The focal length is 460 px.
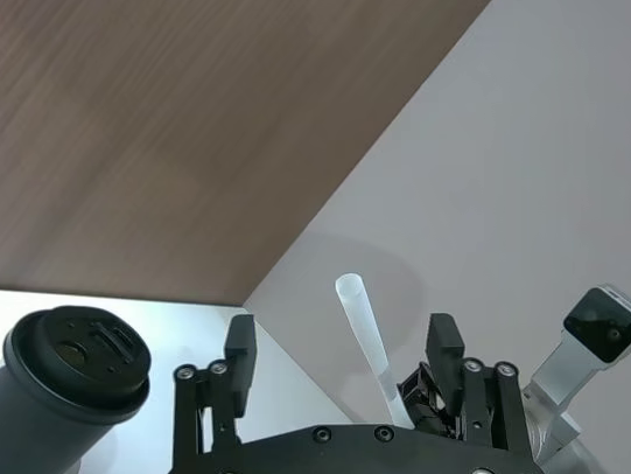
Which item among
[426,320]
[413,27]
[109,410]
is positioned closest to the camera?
[109,410]

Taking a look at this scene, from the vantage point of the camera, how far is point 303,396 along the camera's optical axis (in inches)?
29.73

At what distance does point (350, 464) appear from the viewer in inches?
4.78

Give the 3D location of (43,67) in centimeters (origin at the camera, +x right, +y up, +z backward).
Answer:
(-20.1, 12.5, -34.0)

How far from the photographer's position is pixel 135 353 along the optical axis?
1.017 ft

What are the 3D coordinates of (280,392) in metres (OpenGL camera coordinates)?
(-0.053, -0.238, -0.703)

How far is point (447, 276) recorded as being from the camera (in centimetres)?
76.0

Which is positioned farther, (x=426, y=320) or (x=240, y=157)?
(x=426, y=320)

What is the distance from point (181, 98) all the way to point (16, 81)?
149 mm

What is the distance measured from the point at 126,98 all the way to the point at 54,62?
7.2 centimetres

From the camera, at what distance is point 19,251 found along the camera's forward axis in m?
0.435

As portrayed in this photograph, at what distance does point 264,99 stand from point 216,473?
486mm

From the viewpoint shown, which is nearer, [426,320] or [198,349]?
[198,349]

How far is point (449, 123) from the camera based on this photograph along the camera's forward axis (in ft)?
2.577

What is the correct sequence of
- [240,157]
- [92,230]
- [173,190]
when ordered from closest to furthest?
[92,230]
[173,190]
[240,157]

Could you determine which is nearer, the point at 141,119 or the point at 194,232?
the point at 141,119

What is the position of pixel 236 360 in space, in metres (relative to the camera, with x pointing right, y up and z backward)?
(-0.028, -0.044, -0.163)

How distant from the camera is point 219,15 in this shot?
0.422m

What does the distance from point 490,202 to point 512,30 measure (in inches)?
11.60

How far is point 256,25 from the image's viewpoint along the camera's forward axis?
1.515 feet

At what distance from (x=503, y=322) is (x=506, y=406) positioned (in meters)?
0.621

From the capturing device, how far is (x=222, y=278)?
2.554 feet

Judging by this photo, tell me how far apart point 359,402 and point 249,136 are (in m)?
0.502
